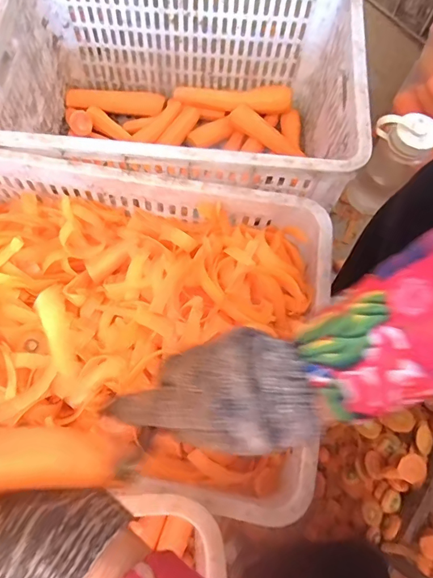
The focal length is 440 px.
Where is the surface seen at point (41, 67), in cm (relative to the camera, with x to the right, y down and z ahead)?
(-29.9, -37.8, 71.4)

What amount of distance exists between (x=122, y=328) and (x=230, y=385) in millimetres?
241

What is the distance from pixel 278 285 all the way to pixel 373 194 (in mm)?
386

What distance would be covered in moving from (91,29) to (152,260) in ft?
1.582

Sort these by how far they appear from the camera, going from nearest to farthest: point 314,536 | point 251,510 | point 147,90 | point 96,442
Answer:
1. point 96,442
2. point 251,510
3. point 314,536
4. point 147,90

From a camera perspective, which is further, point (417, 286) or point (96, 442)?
point (96, 442)

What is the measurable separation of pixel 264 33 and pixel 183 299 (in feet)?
1.655

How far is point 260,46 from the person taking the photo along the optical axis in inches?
29.36

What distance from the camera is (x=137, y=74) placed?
0.822m

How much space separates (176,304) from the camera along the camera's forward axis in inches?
19.69

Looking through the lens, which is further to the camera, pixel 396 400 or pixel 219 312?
pixel 219 312

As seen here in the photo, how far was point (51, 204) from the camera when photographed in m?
0.572

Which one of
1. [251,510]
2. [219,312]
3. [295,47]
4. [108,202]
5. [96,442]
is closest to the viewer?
[96,442]

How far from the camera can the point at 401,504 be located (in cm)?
66.6

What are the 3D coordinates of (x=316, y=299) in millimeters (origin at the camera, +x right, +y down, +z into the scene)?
(113, 11, 510)

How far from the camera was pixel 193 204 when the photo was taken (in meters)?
0.553

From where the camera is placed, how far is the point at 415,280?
27.8 centimetres

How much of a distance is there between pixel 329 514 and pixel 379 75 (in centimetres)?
85.8

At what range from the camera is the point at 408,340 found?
273 millimetres

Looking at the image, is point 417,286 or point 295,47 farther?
point 295,47

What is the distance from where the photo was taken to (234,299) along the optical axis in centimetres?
48.2

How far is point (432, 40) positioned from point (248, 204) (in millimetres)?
433

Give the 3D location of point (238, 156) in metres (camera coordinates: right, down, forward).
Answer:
(0.026, -0.158, 0.517)
